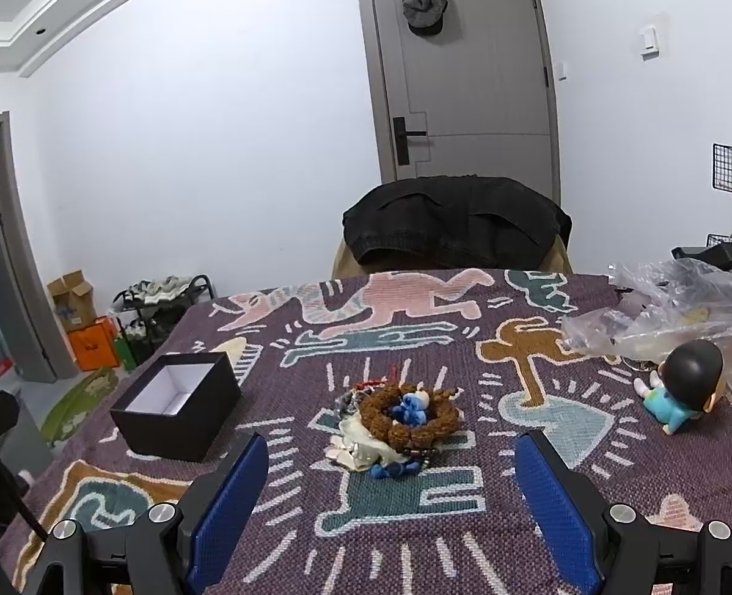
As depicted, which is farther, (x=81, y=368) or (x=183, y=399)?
(x=81, y=368)

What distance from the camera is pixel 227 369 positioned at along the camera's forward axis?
1.295 feet

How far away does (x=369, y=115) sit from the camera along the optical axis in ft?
5.387

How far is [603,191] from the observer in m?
1.220

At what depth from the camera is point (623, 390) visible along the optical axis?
0.315 metres

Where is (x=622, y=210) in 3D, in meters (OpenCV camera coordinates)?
(0.911, -0.341, 1.107)

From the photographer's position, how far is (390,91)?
62.13 inches

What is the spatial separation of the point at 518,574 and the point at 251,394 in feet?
1.121

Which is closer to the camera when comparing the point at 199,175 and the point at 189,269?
the point at 199,175

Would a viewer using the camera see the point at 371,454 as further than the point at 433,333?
No

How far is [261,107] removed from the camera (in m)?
1.647

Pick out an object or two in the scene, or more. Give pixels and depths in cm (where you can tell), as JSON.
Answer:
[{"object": "black jacket", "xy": [455, 228], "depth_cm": 78.1}, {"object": "clear plastic bag", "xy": [678, 314]}]

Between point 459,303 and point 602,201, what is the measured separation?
112.0cm

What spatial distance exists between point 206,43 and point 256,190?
0.899 metres

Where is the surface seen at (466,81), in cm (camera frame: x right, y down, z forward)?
(45.0, -103.4, 152.6)

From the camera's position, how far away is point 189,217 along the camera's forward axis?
1.879 meters

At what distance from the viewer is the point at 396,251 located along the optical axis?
31.43 inches

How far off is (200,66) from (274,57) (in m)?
0.408
